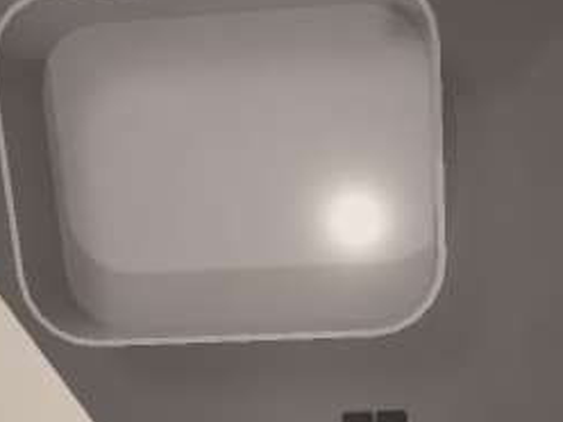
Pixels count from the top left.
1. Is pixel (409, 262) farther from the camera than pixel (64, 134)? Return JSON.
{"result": false}
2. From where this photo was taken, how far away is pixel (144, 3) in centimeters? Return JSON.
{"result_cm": 28.4}
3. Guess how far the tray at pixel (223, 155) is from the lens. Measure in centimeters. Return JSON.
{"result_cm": 28.9}
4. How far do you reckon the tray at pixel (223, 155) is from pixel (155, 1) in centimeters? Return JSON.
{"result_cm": 8.1}
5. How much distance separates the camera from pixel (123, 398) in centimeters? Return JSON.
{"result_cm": 30.1}
